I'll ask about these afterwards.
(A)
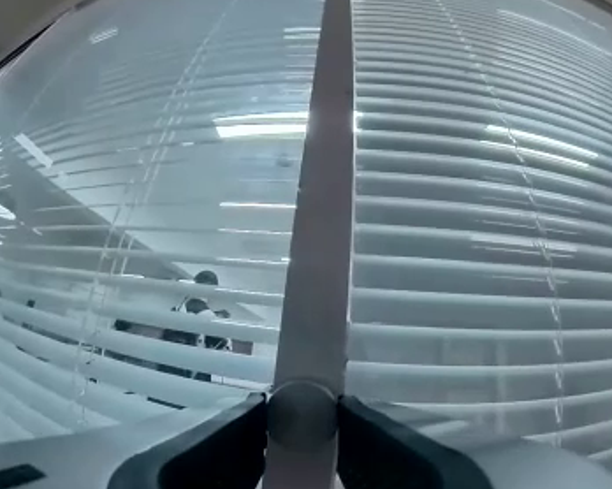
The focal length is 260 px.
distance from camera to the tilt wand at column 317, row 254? 14.3 cm.
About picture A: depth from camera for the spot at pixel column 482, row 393 11.5 cm.
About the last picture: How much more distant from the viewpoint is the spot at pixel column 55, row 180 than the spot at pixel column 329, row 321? 10.9 cm.
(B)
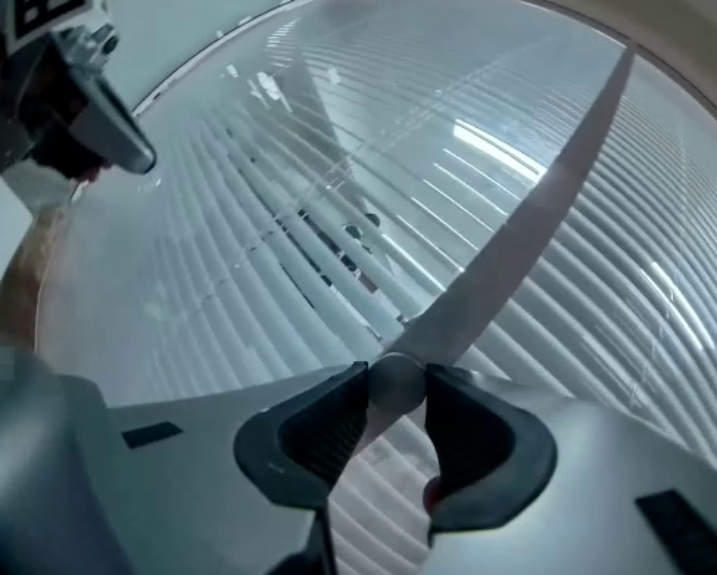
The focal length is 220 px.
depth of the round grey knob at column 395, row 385 11.6 cm.
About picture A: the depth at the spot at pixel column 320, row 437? 10.2 cm.
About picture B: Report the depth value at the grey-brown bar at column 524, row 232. 12.1 cm.
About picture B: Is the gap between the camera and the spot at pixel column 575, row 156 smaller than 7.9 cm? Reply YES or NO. NO.
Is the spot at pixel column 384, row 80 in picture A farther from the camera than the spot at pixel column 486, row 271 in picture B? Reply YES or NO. YES.
